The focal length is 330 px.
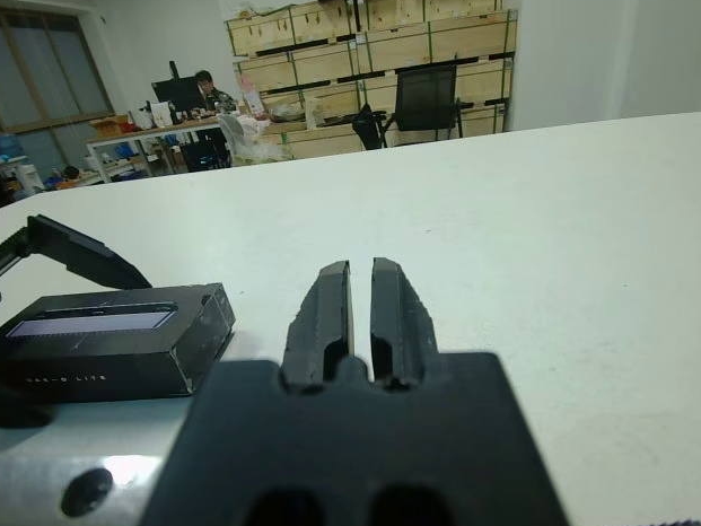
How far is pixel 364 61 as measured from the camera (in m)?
2.540

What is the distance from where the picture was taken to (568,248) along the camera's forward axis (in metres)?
0.221

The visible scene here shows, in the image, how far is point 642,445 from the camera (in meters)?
0.103

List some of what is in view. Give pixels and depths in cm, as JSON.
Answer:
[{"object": "person", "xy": [204, 85], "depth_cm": 342.0}]

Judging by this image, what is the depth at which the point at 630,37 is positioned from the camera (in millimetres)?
1886

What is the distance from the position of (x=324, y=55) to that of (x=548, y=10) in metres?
1.556

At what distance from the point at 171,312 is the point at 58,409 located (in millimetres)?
70

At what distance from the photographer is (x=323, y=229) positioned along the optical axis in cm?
31.9

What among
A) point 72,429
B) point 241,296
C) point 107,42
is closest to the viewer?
point 72,429

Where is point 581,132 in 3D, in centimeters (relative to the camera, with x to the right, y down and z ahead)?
(35.8, -20.2, 51.6)

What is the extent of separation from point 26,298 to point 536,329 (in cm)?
38.2

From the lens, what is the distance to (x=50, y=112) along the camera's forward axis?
12.844 ft

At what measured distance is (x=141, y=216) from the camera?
461mm

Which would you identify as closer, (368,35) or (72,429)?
(72,429)

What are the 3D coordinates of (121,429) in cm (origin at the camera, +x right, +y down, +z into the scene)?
(-9.9, 7.2, 14.3)

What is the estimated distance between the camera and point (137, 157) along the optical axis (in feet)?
14.321

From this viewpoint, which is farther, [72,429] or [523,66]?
[523,66]

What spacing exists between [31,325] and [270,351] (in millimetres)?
122
